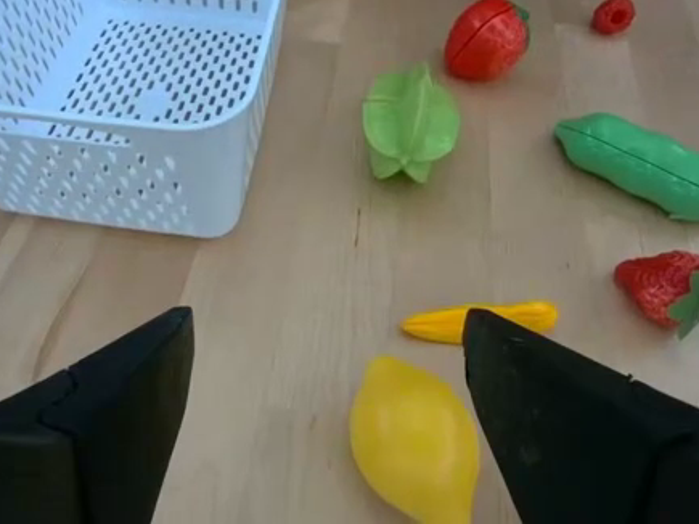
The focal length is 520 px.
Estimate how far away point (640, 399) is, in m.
0.066
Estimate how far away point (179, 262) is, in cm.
24.3
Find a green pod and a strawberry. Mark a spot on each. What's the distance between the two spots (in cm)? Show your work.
Green pod: pixel (683, 179), depth: about 25.0 cm
Strawberry: pixel (674, 283), depth: about 21.9 cm
Difference in the image plane: about 5.6 cm
Depth difference = 25.0 - 21.9 = 3.1 cm
Straight-line distance = sqrt(difference in the image plane^2 + depth difference^2) = sqrt(5.6^2 + 3.1^2) = 6.4 cm
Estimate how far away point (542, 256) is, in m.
0.251
